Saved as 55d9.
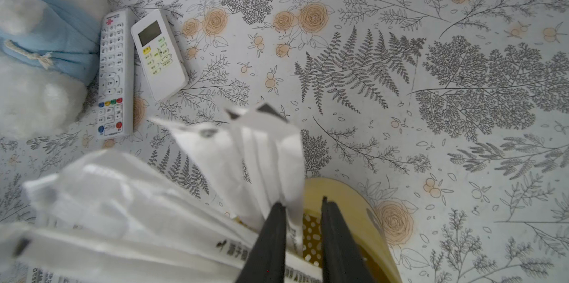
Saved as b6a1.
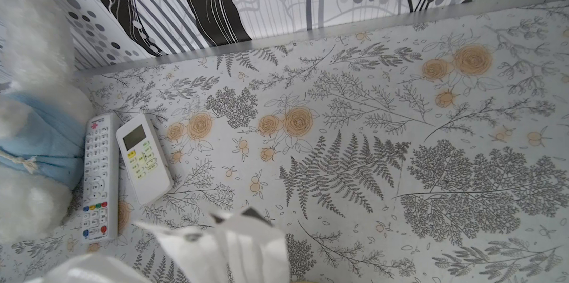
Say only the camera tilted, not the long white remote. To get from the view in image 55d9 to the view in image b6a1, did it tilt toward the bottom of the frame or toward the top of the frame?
toward the top of the frame
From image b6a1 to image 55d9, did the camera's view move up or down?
down
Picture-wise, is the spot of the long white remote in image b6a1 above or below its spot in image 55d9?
below
